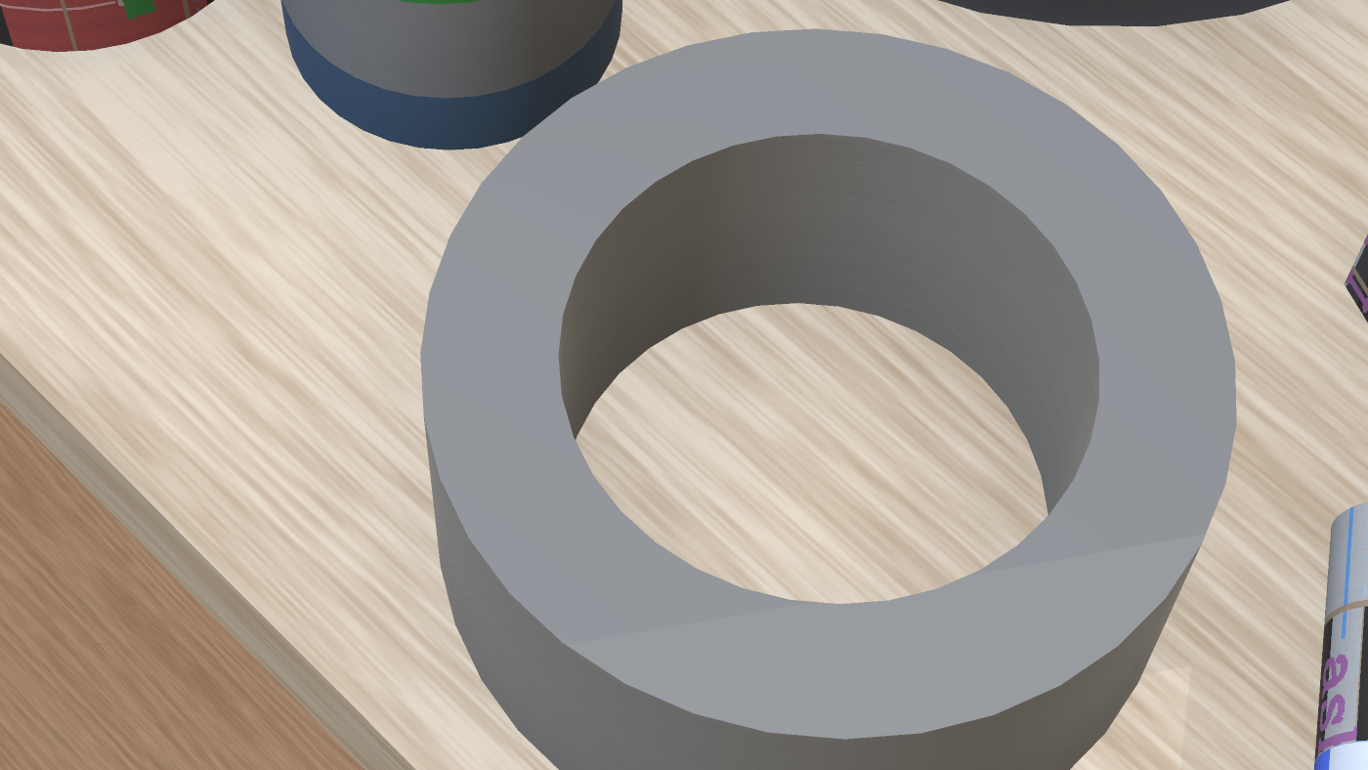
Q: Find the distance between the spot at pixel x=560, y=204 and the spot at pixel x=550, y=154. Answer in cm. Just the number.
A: 1
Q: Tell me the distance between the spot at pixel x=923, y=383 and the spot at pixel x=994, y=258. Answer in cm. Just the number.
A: 3
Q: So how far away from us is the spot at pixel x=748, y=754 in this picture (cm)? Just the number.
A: 35
